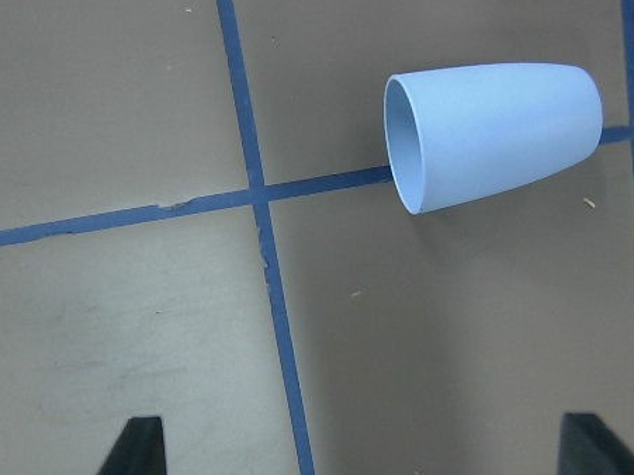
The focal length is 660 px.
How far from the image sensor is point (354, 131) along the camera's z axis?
41.1 cm

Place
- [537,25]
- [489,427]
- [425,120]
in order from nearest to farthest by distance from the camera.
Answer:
[425,120]
[537,25]
[489,427]

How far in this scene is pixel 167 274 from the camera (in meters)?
0.421

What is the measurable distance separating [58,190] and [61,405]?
0.468ft

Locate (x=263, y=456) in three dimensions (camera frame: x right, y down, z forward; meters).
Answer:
(-0.036, 0.148, 0.439)

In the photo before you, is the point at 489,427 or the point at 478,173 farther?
the point at 489,427

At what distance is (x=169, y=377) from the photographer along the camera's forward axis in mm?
430

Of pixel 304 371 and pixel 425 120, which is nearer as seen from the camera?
pixel 425 120

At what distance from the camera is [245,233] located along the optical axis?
0.418 meters

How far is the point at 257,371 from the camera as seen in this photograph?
0.430m

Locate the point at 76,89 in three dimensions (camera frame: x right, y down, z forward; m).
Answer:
(-0.146, -0.090, 0.404)

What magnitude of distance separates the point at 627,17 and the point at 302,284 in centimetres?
25.6

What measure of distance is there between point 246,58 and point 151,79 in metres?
0.060

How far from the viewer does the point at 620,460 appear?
0.389 feet

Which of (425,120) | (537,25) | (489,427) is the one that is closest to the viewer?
(425,120)

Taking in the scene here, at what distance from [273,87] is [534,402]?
267 mm

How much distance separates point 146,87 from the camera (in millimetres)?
405

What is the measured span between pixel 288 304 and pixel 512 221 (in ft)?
0.500

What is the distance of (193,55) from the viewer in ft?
1.321

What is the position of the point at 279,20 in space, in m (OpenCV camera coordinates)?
(-0.023, -0.130, 0.401)

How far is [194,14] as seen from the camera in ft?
1.311

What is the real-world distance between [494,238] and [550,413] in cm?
12.7

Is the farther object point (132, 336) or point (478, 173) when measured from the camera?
point (132, 336)
